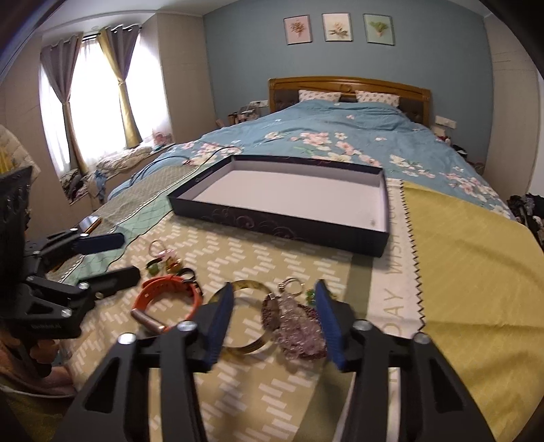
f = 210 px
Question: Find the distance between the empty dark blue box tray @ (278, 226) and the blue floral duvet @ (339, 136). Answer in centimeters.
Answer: 83.4 centimetres

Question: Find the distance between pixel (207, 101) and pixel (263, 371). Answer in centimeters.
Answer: 314.7 centimetres

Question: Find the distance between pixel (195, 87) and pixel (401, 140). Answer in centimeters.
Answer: 255.6 centimetres

